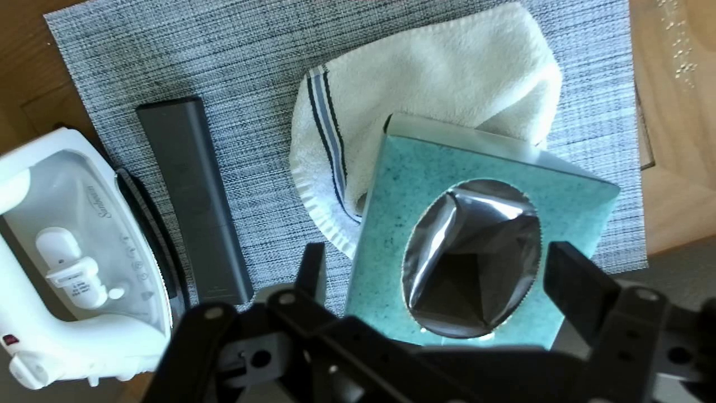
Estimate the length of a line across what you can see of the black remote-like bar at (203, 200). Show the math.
Actual size ≈ 4.5 cm
Edges: (174, 210), (225, 193)
Apparent size = √((225 - 174)² + (210 - 193)²) = 54 px
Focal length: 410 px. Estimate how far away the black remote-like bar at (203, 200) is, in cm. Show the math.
Depth = focal length · actual size / apparent size = 410 · 4.5 / 54 = 34.2 cm
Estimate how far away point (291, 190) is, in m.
0.352
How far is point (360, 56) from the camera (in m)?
0.303
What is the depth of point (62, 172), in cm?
31.5
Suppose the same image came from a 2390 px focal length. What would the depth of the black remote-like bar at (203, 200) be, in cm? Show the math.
Depth = focal length · actual size / apparent size = 2390 · 4.5 / 54 = 199.2 cm
